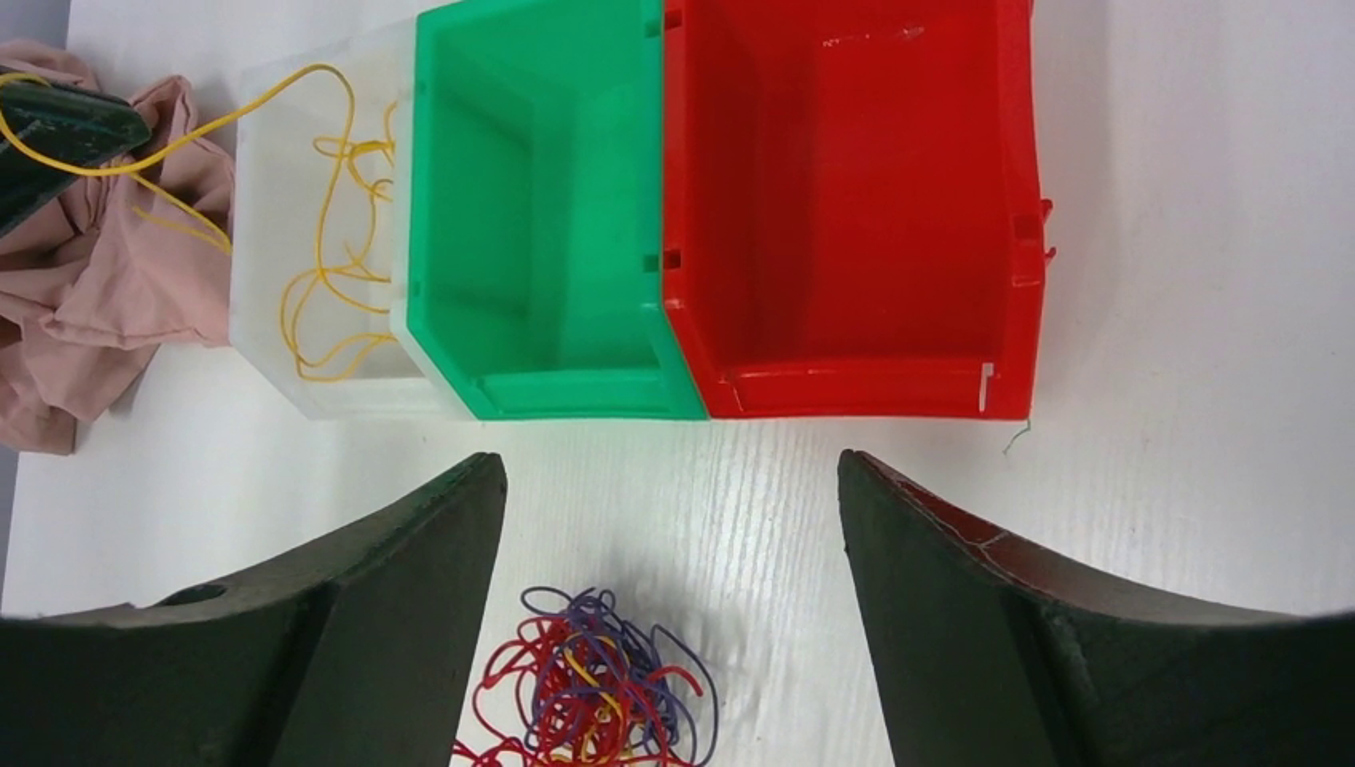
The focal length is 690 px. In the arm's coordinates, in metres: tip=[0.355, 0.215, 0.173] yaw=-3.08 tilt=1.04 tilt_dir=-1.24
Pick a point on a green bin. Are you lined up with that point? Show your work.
Green bin: at (480, 208)
Where the gripper would land if lowered straight down: (826, 456)
Error right in the picture ≈ -0.150 m
Error up in the picture ≈ 0.115 m
Picture right, in the arm's axes = (cos(yaw), sin(yaw)) = (cos(-3.08), sin(-3.08)) = (-0.998, -0.062)
Picture up, in the arm's axes = (-sin(yaw), cos(yaw)) = (0.062, -0.998)
Move = error right × picture right + error up × picture up = -0.150 × (-0.998, -0.062) + 0.115 × (0.062, -0.998) = (0.157, -0.105) m
New position = tip + move = (0.355, 0.215) + (0.157, -0.105) = (0.512, 0.110) m
Length of the move = √(0.157² + (-0.105)²) = 0.189 m
Lined up (within 0.02 m)? 0.189 ≥ 0.02, so no
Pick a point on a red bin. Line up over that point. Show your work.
Red bin: at (959, 192)
Where the gripper would land if lowered straight down: (826, 456)
Error right in the picture ≈ 0.058 m
Error up in the picture ≈ 0.107 m
Picture right, in the arm's axes = (cos(yaw), sin(yaw)) = (cos(-3.08), sin(-3.08)) = (-0.998, -0.062)
Picture up, in the arm's axes = (-sin(yaw), cos(yaw)) = (0.062, -0.998)
Move = error right × picture right + error up × picture up = 0.058 × (-0.998, -0.062) + 0.107 × (0.062, -0.998) = (-0.051, -0.110) m
New position = tip + move = (0.355, 0.215) + (-0.051, -0.110) = (0.304, 0.105) m
Length of the move = √((-0.051)² + (-0.110)²) = 0.121 m
Lined up already (within 0.02 m)? 0.121 ≥ 0.02, so no
